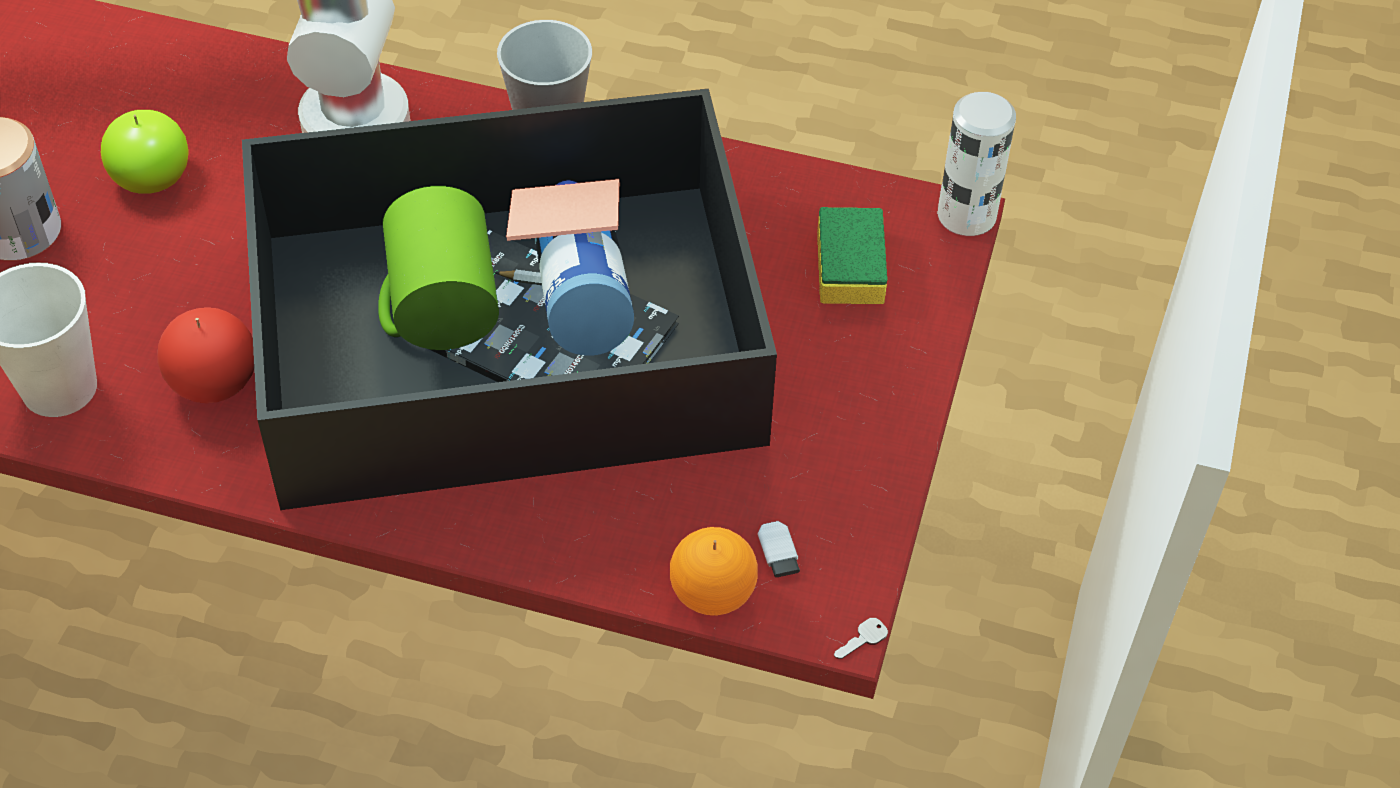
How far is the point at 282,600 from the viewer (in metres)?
2.294

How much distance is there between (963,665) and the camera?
2.259 metres

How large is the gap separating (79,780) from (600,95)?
116.3cm

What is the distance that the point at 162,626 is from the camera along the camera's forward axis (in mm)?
2270

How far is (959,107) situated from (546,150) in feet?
1.179

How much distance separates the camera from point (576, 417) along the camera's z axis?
63.28 inches

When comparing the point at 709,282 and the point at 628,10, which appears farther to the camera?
the point at 628,10

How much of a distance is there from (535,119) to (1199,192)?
1249mm

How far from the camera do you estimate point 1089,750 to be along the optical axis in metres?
1.558

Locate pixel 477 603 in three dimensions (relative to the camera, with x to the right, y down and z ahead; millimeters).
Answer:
(-250, 236, 2296)

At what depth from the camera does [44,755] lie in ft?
7.121

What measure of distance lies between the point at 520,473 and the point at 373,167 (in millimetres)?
314

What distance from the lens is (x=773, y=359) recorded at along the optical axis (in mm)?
1593

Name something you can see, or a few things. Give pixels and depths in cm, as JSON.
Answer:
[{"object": "cup", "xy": [544, 64], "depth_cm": 189.6}]

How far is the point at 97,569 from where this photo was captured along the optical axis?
2.314 meters

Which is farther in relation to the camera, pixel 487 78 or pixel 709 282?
pixel 487 78

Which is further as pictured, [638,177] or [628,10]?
[628,10]

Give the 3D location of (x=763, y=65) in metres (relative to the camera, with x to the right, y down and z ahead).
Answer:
(0.088, -0.457, 2.841)
